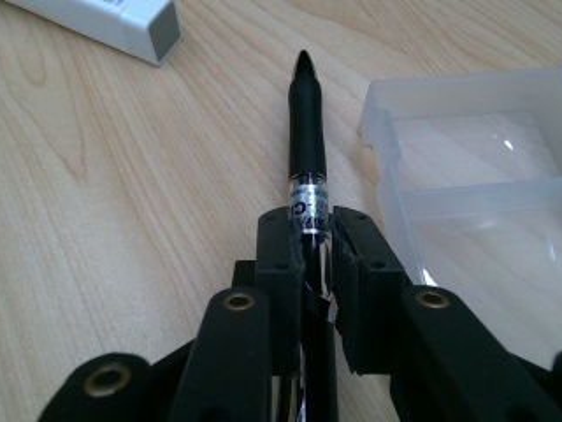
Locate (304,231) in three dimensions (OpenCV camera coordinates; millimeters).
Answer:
(6, 5, 91)

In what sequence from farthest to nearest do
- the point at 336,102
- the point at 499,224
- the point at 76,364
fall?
1. the point at 336,102
2. the point at 499,224
3. the point at 76,364

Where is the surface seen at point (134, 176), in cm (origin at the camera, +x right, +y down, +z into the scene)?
(-5.0, -1.2, 13.1)

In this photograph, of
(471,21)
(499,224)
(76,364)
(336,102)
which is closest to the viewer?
(76,364)

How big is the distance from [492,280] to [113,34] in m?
0.160

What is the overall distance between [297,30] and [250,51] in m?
0.024

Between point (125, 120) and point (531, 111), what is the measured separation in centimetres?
15.3

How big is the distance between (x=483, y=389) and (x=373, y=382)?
5.3cm

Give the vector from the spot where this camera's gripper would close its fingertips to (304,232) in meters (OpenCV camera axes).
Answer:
(-0.003, -0.001, -0.022)

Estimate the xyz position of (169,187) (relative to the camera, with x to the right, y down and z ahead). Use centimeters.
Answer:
(-3.8, -0.8, 12.9)

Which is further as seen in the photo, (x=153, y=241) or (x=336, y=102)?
(x=336, y=102)

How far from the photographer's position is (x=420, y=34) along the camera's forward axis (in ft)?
0.536

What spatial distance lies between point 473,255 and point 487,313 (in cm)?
1.8

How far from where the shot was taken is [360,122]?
138 millimetres

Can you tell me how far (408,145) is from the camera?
139 mm

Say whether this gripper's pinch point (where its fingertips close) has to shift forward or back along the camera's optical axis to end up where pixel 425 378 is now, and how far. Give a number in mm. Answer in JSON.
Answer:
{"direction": "back", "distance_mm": 55}

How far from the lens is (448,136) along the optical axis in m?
0.140

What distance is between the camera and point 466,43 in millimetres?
162

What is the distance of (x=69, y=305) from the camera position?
0.368ft

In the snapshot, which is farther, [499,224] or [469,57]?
[469,57]

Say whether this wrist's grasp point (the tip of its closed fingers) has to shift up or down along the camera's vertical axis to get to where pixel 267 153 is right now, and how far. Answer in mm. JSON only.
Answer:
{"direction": "up", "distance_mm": 27}

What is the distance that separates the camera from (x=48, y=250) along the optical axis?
119 millimetres

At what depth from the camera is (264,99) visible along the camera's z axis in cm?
14.6

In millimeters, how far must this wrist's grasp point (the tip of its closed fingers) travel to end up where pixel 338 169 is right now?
32

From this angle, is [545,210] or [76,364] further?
[545,210]

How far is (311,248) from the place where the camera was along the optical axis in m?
0.089

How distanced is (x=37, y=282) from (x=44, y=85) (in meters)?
0.080
